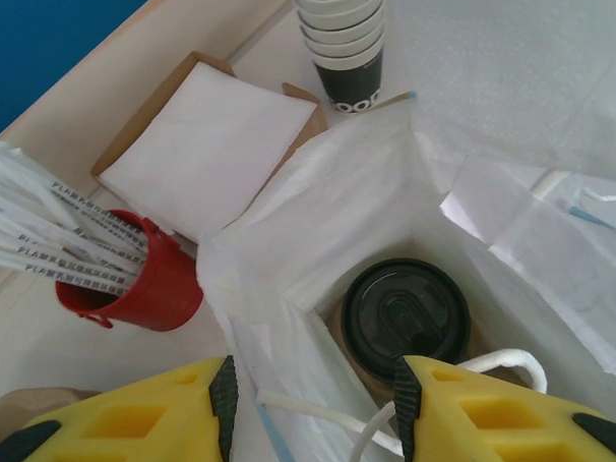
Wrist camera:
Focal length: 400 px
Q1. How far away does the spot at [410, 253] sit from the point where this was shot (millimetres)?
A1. Roughly 307mm.

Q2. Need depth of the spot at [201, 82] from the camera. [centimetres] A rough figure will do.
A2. Roughly 51cm.

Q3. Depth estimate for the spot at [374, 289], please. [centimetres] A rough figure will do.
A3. Roughly 29cm.

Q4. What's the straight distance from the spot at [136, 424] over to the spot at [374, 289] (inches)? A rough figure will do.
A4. Roughly 9in.

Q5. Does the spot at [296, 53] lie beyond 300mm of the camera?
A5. Yes.

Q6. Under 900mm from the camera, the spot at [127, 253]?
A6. Yes.

